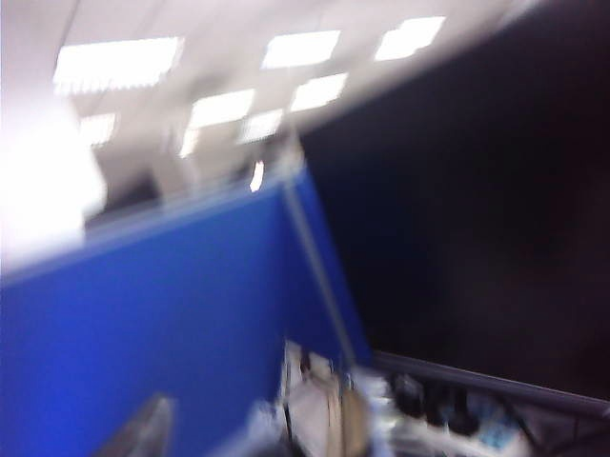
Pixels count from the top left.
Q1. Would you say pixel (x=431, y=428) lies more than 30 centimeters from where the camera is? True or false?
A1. True.

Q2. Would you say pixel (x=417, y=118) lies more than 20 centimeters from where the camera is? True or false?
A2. True.

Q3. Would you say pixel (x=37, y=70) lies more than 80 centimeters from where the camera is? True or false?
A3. True.

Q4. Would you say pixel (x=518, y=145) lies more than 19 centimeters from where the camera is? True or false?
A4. True.

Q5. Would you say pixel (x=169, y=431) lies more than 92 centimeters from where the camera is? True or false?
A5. False.

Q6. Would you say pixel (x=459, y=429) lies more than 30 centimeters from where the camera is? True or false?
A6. True.

